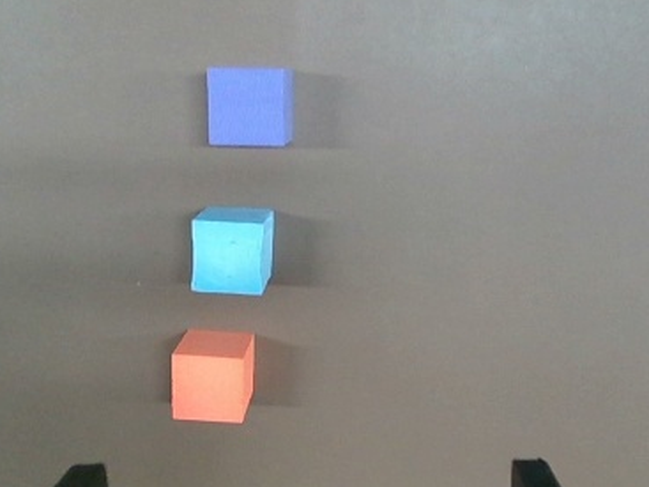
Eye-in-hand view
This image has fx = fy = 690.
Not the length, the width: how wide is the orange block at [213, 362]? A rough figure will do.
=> Probably around 3 inches.
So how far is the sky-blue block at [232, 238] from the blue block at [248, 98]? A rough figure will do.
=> Estimated: 4 inches.
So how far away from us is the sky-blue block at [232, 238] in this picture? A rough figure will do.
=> Roughly 22 inches from the viewpoint.
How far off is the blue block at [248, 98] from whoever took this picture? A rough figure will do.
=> 21 inches from the camera.
